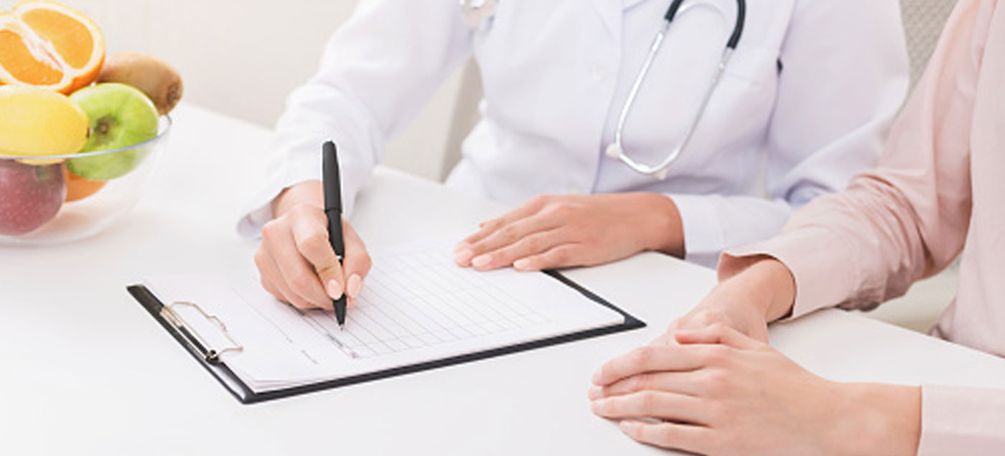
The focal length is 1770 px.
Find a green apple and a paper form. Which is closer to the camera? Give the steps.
Green apple: pixel (113, 130), depth ~ 123.3 cm
Paper form: pixel (383, 316), depth ~ 111.9 cm
Comparison: 111.9 < 123.3
Closer: paper form
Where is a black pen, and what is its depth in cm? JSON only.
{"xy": [334, 215], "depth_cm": 116.9}
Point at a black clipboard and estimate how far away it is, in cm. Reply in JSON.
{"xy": [250, 396], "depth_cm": 100.2}
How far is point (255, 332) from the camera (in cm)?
108.4
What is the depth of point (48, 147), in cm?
117.9
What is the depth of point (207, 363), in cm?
103.7
